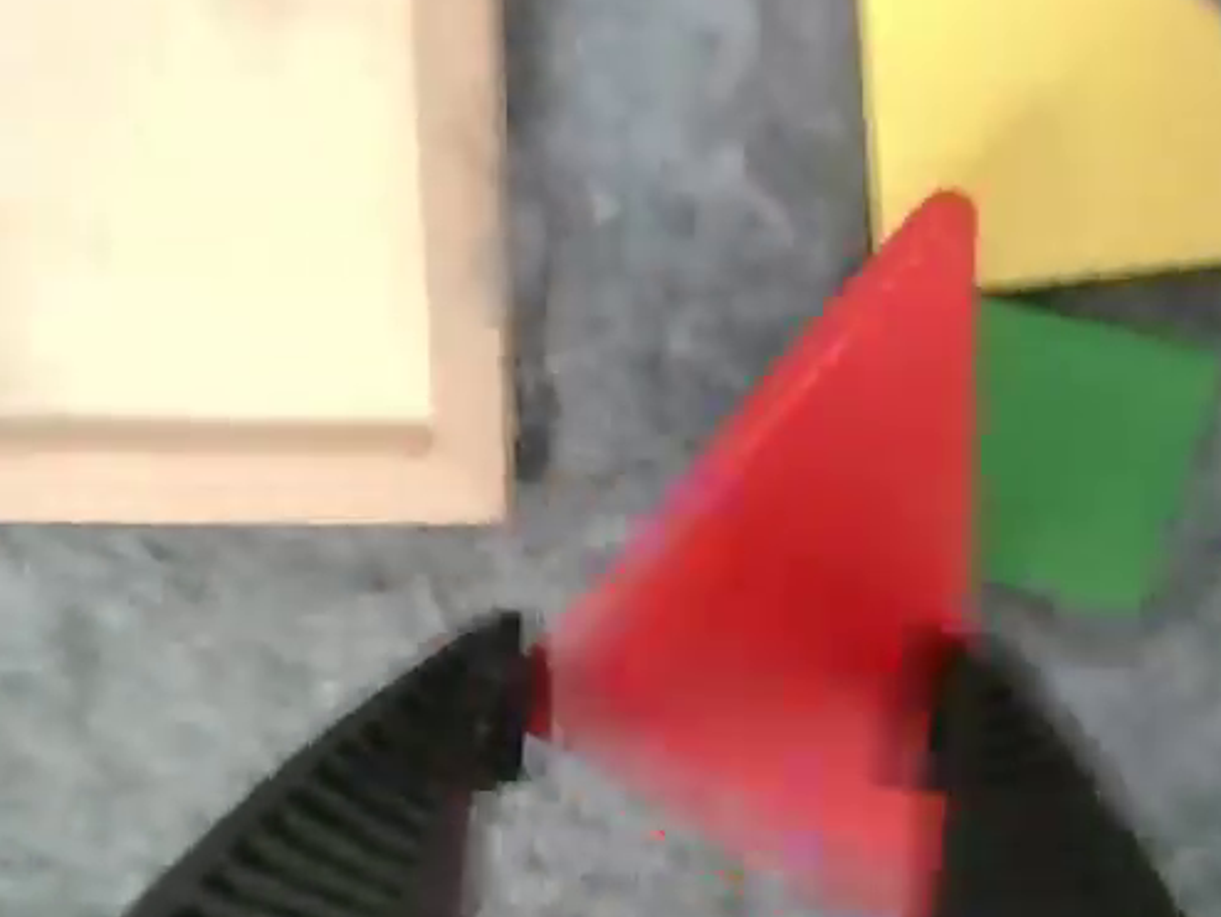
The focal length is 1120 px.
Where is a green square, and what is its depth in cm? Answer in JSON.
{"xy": [1096, 411], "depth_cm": 14.8}
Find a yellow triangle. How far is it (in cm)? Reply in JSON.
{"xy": [1051, 72], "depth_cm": 13.6}
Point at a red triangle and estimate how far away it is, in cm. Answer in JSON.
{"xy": [732, 678], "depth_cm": 11.8}
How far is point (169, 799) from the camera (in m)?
0.176
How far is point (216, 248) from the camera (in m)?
0.152
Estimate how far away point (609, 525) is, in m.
0.161
